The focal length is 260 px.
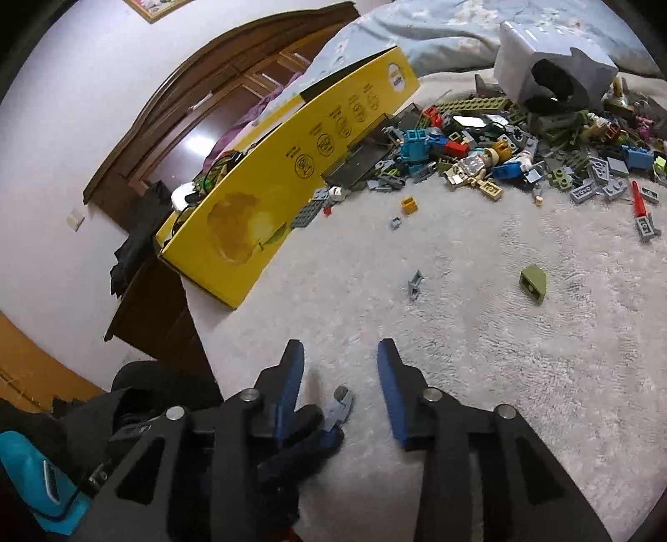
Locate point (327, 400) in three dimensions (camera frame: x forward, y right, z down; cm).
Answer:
(12.4, -0.6, 6.3)

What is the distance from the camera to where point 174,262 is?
0.185 m

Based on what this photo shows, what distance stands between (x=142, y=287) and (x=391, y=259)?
2.948 feet

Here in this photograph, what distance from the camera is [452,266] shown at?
12.5 centimetres

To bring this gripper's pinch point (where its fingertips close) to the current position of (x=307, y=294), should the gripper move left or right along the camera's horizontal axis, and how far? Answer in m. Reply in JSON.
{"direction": "left", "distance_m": 0.023}

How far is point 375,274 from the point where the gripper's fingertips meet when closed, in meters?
0.052

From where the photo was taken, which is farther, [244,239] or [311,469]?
[244,239]

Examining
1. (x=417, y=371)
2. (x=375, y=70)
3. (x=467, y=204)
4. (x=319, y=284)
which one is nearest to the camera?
(x=417, y=371)

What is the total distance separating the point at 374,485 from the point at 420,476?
2.1 cm

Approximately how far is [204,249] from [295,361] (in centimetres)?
15.2

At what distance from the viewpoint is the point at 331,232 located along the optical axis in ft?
0.686

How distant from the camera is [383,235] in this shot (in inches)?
6.70

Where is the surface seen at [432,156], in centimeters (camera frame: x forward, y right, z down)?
(18.1, 7.6, -10.0)

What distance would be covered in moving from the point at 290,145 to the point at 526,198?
21.4cm

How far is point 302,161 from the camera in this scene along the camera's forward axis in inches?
9.64

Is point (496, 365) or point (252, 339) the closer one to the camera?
point (496, 365)

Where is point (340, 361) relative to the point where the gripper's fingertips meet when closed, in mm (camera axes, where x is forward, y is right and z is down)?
(5, 0, 8)

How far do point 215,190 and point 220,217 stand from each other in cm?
2.5

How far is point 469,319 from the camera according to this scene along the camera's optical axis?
0.342 ft

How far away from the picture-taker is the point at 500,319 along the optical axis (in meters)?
0.095

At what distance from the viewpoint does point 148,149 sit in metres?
0.800

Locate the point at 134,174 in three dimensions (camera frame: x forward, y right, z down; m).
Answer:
(0.783, -0.899, -0.462)

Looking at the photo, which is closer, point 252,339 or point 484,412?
point 484,412

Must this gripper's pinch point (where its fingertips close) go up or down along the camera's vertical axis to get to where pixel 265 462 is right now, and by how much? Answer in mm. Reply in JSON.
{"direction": "down", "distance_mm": 46}

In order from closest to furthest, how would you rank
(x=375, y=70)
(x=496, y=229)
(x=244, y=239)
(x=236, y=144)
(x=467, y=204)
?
1. (x=496, y=229)
2. (x=467, y=204)
3. (x=244, y=239)
4. (x=375, y=70)
5. (x=236, y=144)

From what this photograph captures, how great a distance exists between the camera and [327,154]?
0.266m

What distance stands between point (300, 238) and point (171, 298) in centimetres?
80.4
